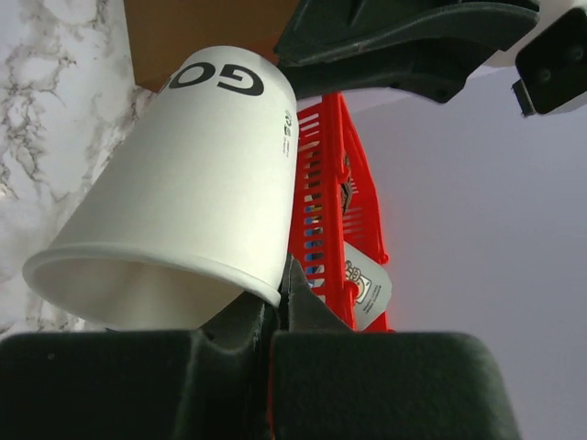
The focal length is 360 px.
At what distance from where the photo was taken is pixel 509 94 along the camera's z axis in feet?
2.366

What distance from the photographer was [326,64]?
18.3 cm

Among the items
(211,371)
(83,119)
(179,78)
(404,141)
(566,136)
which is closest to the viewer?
(211,371)

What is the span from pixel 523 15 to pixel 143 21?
1.504ft

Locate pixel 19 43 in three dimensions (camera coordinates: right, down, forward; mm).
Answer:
(-255, -165, 330)

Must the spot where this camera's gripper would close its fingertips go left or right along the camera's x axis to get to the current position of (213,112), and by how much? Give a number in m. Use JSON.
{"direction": "left", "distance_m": 0.023}

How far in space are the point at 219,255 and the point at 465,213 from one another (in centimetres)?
66.6

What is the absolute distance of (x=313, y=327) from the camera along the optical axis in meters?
0.081

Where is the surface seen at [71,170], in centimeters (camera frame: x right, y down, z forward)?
(-22.6, -5.2, 36.0)

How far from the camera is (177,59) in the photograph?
44.6cm

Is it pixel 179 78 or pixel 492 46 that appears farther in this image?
pixel 492 46

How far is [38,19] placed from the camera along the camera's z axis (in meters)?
0.352

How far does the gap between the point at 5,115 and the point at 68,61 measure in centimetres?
10.4

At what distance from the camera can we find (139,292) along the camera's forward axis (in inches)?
5.81

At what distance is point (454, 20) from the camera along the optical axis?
0.162 meters

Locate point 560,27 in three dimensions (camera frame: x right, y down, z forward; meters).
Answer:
(0.138, -0.101, 0.185)

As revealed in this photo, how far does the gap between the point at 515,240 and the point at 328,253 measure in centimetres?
41.1

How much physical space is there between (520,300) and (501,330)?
59mm

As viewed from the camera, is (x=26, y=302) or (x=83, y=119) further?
(x=83, y=119)

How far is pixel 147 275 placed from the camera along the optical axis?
0.496ft

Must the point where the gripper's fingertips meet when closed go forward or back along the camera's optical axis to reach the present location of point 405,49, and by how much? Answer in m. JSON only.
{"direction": "forward", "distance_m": 0.049}

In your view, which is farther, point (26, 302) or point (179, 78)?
point (26, 302)

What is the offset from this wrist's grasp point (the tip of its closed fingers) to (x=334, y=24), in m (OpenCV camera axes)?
(0.023, -0.106, 0.007)

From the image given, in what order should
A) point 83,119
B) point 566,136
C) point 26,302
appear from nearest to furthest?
point 26,302
point 83,119
point 566,136

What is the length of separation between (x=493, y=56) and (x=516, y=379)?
20.67 inches

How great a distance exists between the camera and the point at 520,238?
24.20 inches

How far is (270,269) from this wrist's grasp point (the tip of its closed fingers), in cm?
4.2
